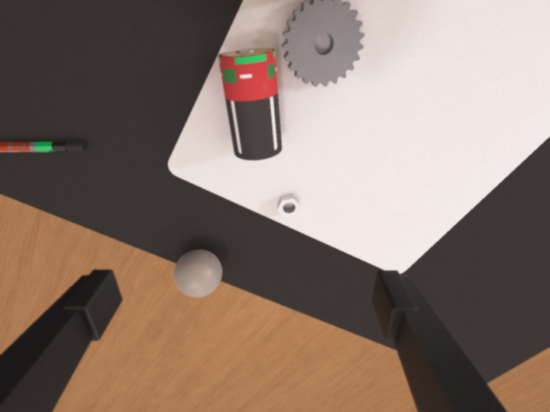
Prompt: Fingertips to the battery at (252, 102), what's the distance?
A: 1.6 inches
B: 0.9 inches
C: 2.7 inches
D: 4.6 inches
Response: D

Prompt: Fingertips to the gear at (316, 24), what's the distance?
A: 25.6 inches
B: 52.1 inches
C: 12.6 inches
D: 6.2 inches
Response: D

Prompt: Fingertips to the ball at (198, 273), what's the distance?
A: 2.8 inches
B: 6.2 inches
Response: B

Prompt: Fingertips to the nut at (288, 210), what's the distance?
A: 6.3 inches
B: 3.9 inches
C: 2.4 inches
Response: A

